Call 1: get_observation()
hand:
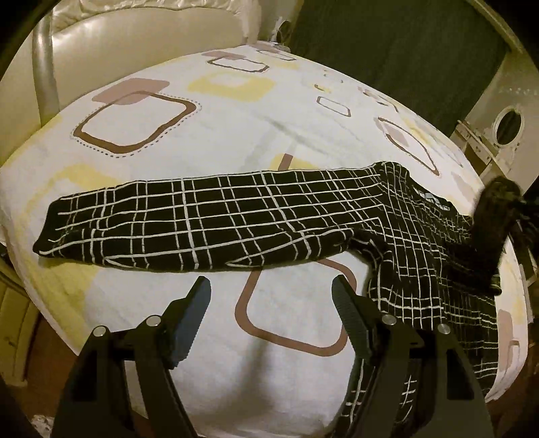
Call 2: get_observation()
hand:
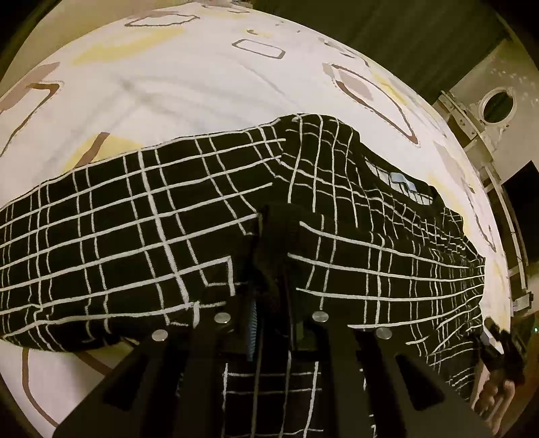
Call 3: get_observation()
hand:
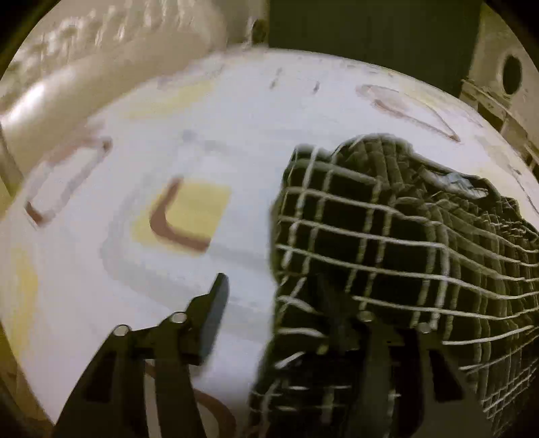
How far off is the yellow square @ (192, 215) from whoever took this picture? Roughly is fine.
6 inches
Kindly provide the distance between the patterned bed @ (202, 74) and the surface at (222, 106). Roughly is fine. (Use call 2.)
3 inches
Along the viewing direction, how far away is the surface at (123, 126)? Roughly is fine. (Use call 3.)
11 inches
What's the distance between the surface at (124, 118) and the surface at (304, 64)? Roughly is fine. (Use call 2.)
14 inches
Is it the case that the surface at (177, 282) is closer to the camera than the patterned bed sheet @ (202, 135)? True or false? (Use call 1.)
true
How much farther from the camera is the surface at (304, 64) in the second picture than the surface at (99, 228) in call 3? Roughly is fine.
7 inches
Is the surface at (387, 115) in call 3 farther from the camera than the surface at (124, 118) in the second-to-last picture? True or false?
true
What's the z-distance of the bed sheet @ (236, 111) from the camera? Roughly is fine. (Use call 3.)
11 inches
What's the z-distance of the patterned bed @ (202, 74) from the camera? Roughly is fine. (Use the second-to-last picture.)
8 inches
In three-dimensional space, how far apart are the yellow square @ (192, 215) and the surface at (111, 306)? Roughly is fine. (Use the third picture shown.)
4 inches
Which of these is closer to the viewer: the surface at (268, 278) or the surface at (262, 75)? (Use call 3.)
the surface at (268, 278)
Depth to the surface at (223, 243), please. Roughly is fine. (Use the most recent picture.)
5 inches
